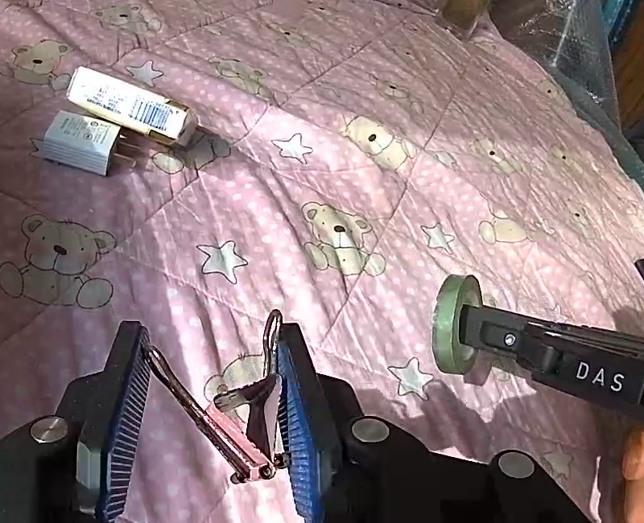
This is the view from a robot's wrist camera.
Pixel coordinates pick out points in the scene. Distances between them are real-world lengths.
(1) Q: distance between point 426,352 and point 172,430? A rough figure will do. Write numbers in words.
Solution: Sixteen centimetres
(2) Q: distance between point 476,438 and point 548,459? A rough figure will do. Write numbers in words.
Solution: Seven centimetres
(3) Q: distance between point 604,378 and point 296,444? A rough figure will do. Write numbers in words.
Solution: Twelve centimetres
(4) Camera-wise, point 296,444 or point 426,352, which is closer?
Solution: Point 296,444
(5) Which object lies further away from the lens, point 172,430 or point 224,121?
Solution: Point 224,121
(6) Can you tell if point 476,438 is closer to the camera than point 604,378? Return a boolean.
Solution: False
(7) Find the distance between point 548,459 and the camera. A rough figure will do. Write numbers in words.
Solution: Twenty-eight centimetres
